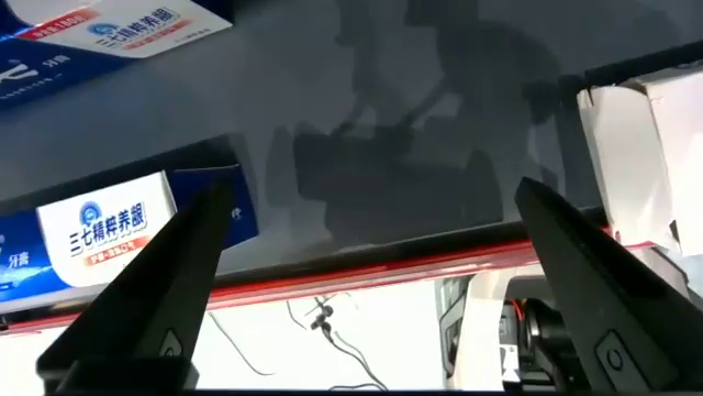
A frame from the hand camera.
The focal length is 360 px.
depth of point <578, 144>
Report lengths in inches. 6.1 in
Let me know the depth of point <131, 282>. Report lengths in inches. 3.3 in
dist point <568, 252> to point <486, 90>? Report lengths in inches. 3.7 in
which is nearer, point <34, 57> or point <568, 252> point <568, 252>
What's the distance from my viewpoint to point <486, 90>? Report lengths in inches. 6.4 in
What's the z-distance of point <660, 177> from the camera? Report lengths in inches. 4.6 in
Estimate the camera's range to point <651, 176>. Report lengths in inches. 4.7 in
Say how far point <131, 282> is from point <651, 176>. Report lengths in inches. 6.2 in
